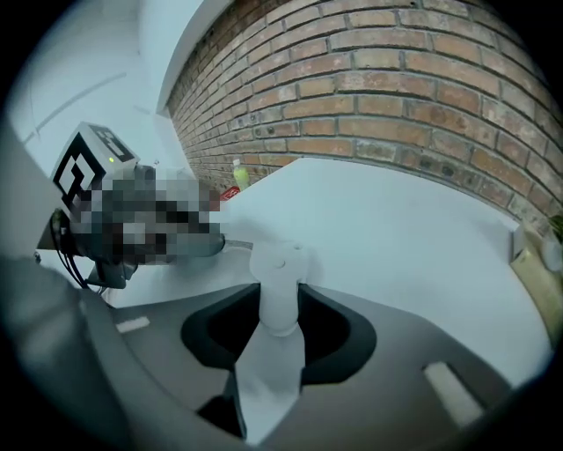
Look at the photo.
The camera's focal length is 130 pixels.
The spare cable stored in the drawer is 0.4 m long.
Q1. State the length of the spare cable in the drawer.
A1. 0.4 m

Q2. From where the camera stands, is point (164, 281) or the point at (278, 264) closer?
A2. The point at (278, 264)

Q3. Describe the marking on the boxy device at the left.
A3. It has a blocky black-and-white square pattern, like a printed visual marker.

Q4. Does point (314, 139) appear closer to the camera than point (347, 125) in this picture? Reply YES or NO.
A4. NO

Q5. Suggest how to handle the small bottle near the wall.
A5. Grip it gently around the body, keeping it upright.

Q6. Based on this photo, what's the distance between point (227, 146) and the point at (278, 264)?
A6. ~80.1 centimetres

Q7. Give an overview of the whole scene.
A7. A gripper with black fingers is seen through a fisheye lens over a white surface, with a white object between its fingers. A brick wall curves across the background, and a boxy device with cables is on the left beside a pixelated area. A small bottle and a red item sit near the wall.

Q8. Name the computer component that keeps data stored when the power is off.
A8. A storage drive, such as an SSD

